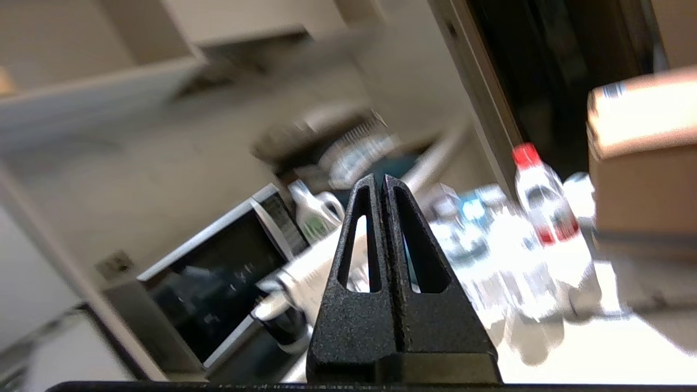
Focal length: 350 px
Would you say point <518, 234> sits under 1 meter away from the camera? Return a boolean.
true
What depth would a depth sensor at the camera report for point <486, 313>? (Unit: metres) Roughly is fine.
about 0.57 meters
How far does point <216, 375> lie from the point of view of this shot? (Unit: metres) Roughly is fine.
about 0.80 meters
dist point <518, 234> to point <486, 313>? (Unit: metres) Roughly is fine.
about 0.16 meters
